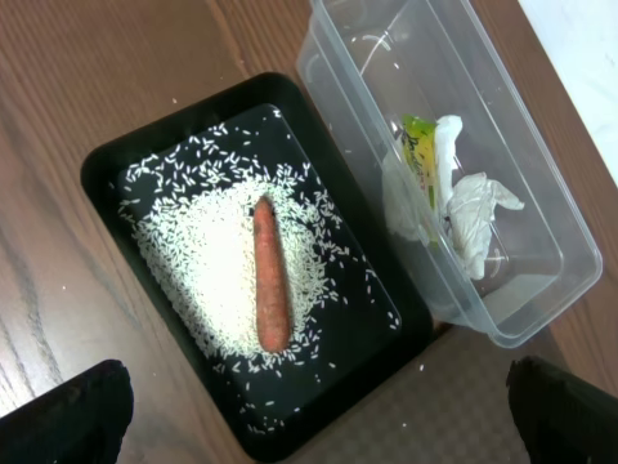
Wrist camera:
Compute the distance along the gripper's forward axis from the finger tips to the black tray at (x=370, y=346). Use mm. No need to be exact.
approx. 230 mm
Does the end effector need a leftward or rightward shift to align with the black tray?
right
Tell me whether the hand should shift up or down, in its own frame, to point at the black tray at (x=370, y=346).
down
